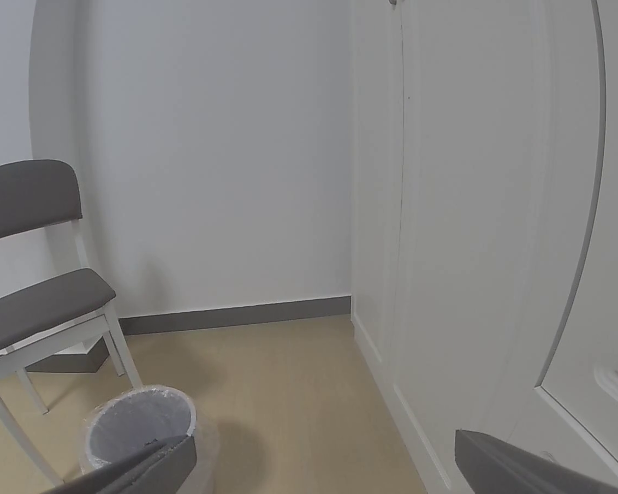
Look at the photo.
Point (x=528, y=172) is how far from the camera, in millimeters? 244
i need the depth for point (x=200, y=315)
Give it in millimeters. 1201
Depth estimate for point (x=384, y=472), please. Give it in millimeters. 517
How far away from the viewer does point (x=430, y=328) sit, in millimeters? 466
Give an estimate of the distance between point (x=384, y=472) and point (x=554, y=433). Give it in millimeters. 492
camera to point (x=212, y=242) distance pls
Give it in millimeters. 1136
Camera distance of point (x=421, y=111), in millimeters? 455
